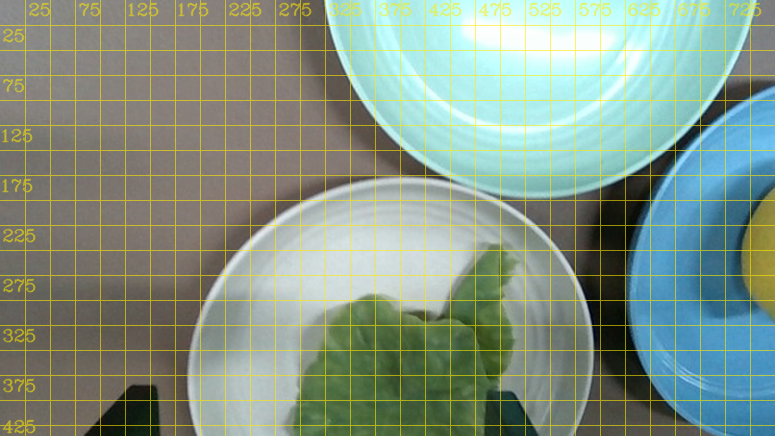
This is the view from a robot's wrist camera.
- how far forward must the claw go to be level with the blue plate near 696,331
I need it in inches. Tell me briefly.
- Roughly 6 inches.
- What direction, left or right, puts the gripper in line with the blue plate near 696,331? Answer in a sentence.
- Pretty sure it's right.
